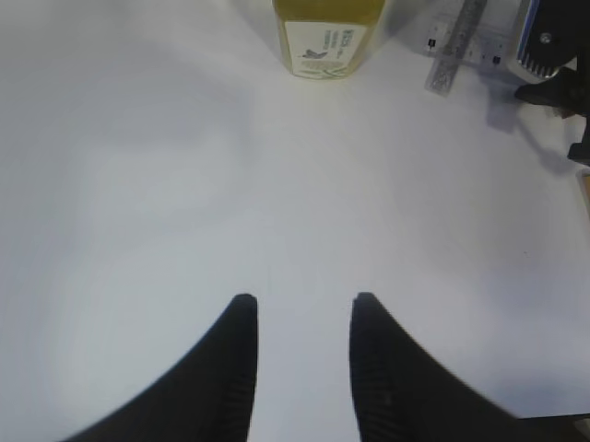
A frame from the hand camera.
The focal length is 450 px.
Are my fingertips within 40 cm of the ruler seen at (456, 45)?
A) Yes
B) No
A

